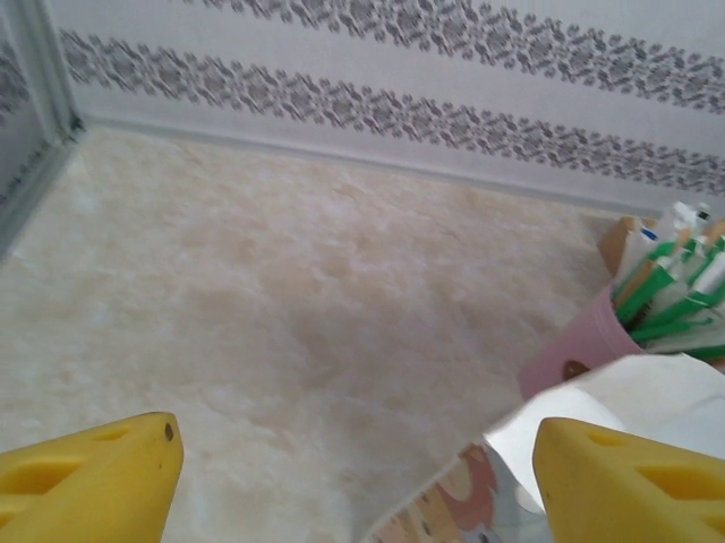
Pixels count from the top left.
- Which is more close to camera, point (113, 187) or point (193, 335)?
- Point (193, 335).
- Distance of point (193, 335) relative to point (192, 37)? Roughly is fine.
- ~39cm.
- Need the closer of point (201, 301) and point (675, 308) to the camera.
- Point (675, 308).
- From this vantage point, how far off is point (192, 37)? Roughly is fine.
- ~57cm.
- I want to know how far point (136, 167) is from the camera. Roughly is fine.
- ~58cm.
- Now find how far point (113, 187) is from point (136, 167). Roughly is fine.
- ~4cm.
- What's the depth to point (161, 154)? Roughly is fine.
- ~60cm.
